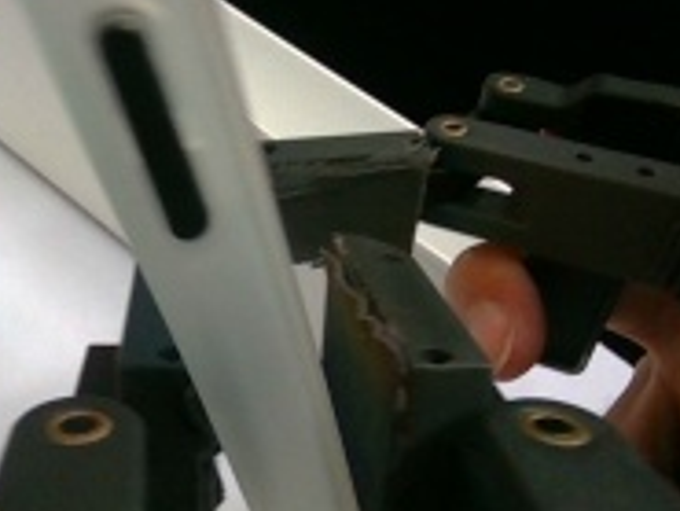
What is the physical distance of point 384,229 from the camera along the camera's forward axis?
156 mm

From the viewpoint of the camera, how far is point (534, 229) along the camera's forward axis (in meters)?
0.16

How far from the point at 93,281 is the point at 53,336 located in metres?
0.04

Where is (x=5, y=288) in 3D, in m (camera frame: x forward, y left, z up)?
(0.312, 0.138, -0.013)

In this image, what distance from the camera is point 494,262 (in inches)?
6.50

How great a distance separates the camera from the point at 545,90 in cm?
17.5

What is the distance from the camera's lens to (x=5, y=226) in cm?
34.1

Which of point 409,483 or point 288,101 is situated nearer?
point 409,483

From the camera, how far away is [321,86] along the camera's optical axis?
0.39 meters

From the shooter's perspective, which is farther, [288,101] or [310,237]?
[288,101]

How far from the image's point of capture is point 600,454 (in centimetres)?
7.2

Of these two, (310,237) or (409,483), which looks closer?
(409,483)

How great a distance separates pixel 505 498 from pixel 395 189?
0.09 meters

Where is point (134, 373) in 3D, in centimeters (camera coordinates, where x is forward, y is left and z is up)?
(8.3, 2.2, -1.3)

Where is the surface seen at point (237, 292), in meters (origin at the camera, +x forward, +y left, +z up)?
(0.073, 0.010, -0.003)

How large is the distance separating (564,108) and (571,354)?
0.05 metres

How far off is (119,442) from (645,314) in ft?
0.44

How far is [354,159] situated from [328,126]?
0.827 ft

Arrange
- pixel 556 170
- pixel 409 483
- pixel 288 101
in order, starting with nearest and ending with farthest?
pixel 409 483
pixel 556 170
pixel 288 101

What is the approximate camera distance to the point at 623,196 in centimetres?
15.2

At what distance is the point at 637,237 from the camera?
0.15 metres

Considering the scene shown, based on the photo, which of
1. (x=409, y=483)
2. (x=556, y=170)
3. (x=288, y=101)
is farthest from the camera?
(x=288, y=101)
